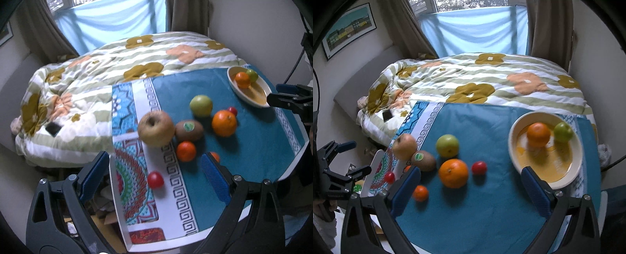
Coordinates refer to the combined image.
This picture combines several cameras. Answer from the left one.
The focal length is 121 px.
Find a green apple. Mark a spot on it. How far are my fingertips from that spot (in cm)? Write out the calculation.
Where the fingertips would meet: pixel (155, 151), depth ≈ 13.1 cm
Green apple: pixel (200, 105), depth ≈ 25.1 cm
Forward = object depth − fingertip depth = 25.1 − 13.1 = 12.0 cm
Right of the fingertips ≈ 9.9 cm
Down from the fingertips ≈ -6.6 cm
Distance = √(forward² + right² + down²) = √(12.0² + 9.9² + (-6.6)²) = 16.9 cm
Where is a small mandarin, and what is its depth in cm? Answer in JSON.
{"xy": [185, 151], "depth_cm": 21.2}
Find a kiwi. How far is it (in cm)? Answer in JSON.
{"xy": [188, 129], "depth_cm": 22.6}
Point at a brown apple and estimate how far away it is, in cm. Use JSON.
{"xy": [155, 128], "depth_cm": 20.7}
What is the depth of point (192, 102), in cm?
26.3
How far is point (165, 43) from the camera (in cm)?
89.0
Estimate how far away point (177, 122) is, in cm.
28.0
